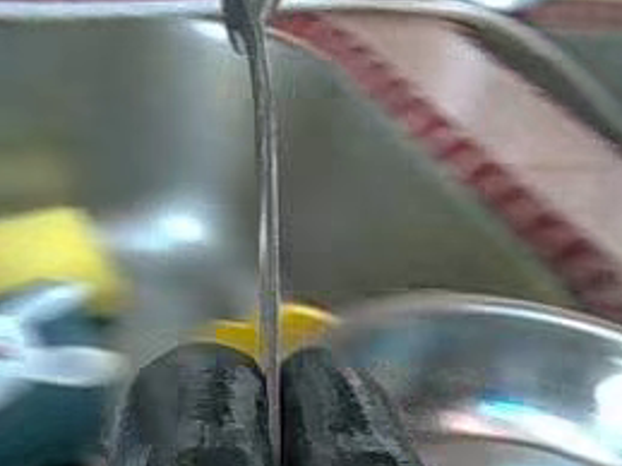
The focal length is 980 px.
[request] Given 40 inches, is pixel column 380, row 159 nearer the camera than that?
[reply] yes
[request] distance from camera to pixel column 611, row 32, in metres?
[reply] 0.644 metres
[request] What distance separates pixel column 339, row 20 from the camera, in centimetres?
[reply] 51.6 centimetres
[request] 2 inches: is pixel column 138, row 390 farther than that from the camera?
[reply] yes
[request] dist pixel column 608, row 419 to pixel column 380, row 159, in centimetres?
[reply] 22.4 centimetres
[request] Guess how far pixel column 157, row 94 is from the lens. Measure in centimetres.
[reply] 51.4 centimetres
